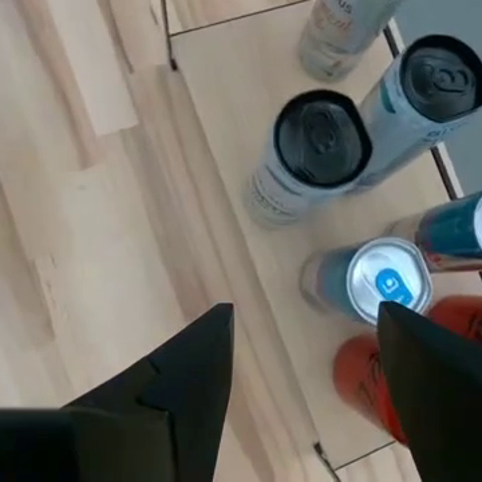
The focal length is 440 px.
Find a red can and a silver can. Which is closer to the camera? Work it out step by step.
Red can: at (358, 370), depth: about 31.8 cm
Silver can: at (316, 155), depth: about 23.2 cm
Compare the depths: 23.2 < 31.8
Closer: silver can
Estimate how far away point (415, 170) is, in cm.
40.8
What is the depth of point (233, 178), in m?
0.380
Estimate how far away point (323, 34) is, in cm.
34.9
